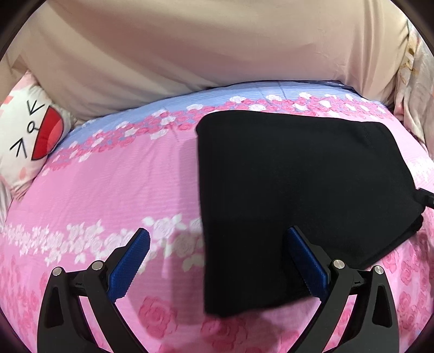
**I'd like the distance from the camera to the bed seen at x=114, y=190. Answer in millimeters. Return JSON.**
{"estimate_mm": 204}

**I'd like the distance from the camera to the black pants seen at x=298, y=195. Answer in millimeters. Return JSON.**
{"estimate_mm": 132}

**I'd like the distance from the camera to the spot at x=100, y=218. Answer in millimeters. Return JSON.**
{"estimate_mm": 172}

